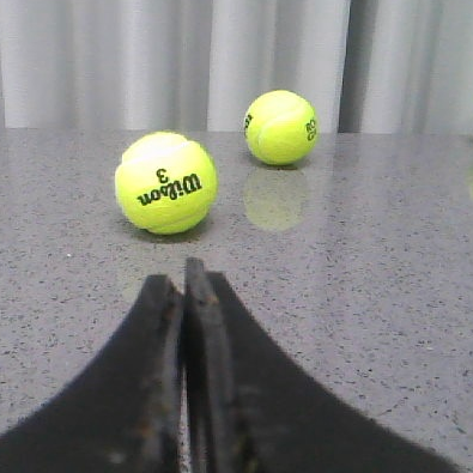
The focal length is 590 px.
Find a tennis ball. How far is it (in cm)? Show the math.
Pixel: (165, 180)
Endpoints: (146, 229), (185, 137)
Apparent size = √((185 - 146)² + (229 - 137)²) = 100 px
Real size ≈ 6.5 cm
Depth = focal length · real size / apparent size = 590 · 6.5 / 100 = 38.4 cm
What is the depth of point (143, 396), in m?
0.073
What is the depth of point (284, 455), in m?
0.060
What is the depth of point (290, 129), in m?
0.515
